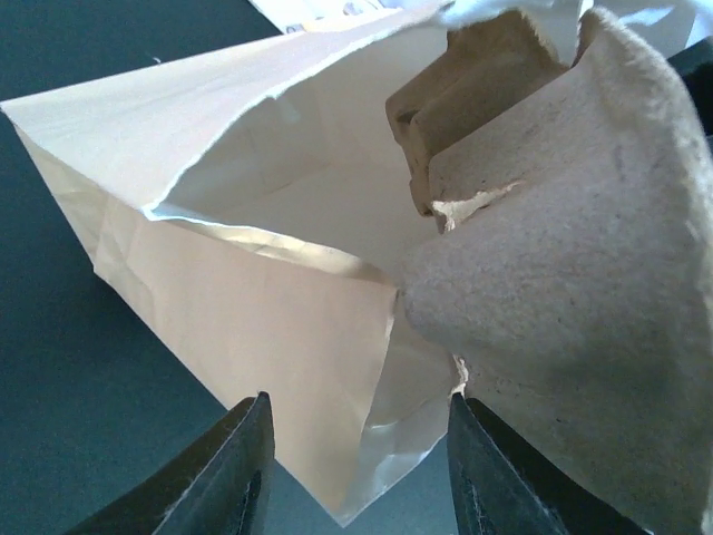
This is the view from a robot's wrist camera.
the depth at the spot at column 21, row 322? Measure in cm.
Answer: Roughly 26.1 cm.
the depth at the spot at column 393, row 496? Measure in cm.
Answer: Roughly 30.2 cm.
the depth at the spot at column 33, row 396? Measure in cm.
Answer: Roughly 24.6 cm.
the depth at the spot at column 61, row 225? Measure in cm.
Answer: Roughly 29.8 cm.
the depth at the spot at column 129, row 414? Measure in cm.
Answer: Roughly 26.1 cm.
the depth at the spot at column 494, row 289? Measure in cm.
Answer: Roughly 7.4 cm.
